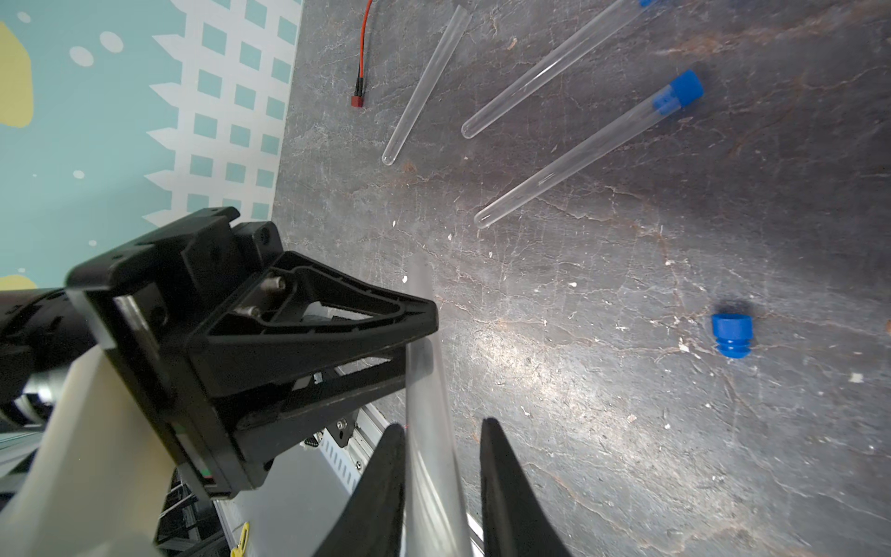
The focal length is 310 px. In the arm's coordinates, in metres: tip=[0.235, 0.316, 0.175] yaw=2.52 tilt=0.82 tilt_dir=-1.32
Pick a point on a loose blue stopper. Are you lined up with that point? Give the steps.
Loose blue stopper: pixel (732, 335)
Where the gripper would land if lowered vertically: (440, 447)
Offset right in the image ≈ 0.075 m
Offset up in the image ≈ 0.021 m
Image right, in the arm's axes = (cos(yaw), sin(yaw)) = (cos(2.52), sin(2.52)) = (-0.813, 0.582)
Image up, in the arm's axes = (-sin(yaw), cos(yaw)) = (-0.582, -0.813)
Move = offset right · image right + offset up · image up = 0.075 · (-0.813, 0.582) + 0.021 · (-0.582, -0.813) = (-0.073, 0.027) m
Target = tip + move = (0.235, 0.316) + (-0.073, 0.027) = (0.162, 0.343) m
Distance to move = √((-0.073)² + 0.027²) = 0.078 m
Lined up (within 0.02 m)? 0.078 ≥ 0.02, so no
